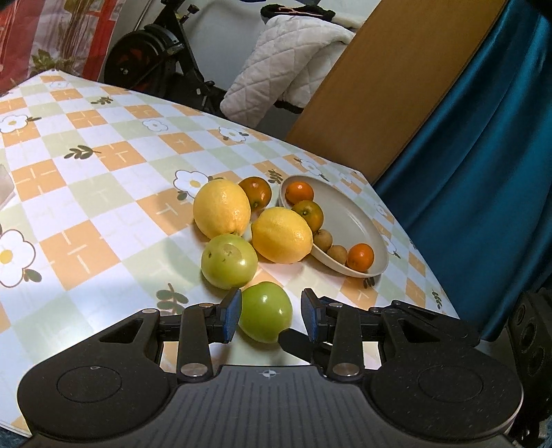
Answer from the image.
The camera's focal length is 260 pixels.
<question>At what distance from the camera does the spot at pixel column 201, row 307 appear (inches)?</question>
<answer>4.1 in</answer>
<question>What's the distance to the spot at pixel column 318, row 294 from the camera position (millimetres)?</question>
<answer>276 mm</answer>
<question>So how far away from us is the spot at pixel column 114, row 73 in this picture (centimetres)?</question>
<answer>96.5 cm</answer>
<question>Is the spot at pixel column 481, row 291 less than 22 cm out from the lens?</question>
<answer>no</answer>
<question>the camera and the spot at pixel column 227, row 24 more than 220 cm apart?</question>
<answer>no</answer>
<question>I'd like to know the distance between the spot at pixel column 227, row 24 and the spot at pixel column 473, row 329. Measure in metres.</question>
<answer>1.526 m</answer>
